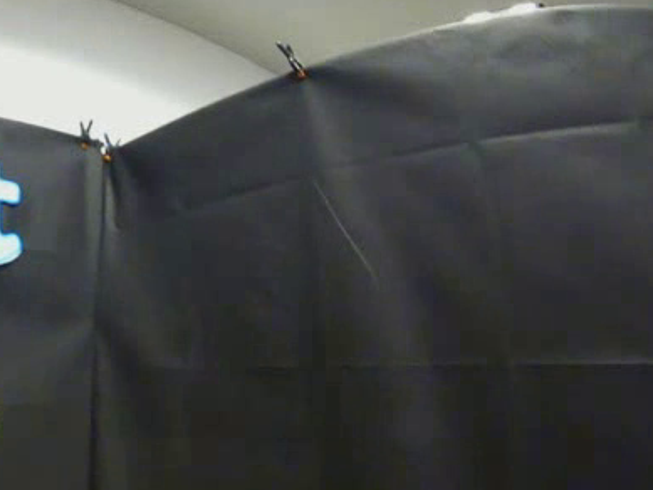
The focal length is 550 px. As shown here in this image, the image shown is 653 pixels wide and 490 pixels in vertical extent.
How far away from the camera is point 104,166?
1.34m

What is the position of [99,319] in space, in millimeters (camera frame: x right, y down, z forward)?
(-517, 193, 1170)

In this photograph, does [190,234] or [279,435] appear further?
[190,234]

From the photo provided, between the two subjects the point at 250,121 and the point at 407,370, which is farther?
the point at 250,121

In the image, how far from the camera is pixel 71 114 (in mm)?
1362

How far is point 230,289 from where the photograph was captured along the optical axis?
1.03m

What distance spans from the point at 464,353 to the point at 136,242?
77.4 centimetres

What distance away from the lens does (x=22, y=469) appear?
899 mm

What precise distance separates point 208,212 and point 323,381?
18.11 inches

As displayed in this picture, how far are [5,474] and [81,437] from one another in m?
0.20

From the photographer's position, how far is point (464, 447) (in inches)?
29.26

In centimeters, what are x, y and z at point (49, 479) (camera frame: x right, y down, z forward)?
(-56.0, 56.4, 94.3)

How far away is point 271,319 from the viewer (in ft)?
3.17

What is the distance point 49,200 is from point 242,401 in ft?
2.27

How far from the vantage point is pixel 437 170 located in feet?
2.88

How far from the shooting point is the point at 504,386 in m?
0.75

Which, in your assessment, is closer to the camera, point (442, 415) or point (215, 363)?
point (442, 415)

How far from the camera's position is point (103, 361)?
1.13 m

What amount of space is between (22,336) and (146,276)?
31.1cm

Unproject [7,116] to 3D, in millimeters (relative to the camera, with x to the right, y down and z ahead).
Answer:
(-730, -410, 1191)

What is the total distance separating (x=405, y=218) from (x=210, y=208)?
1.397 feet
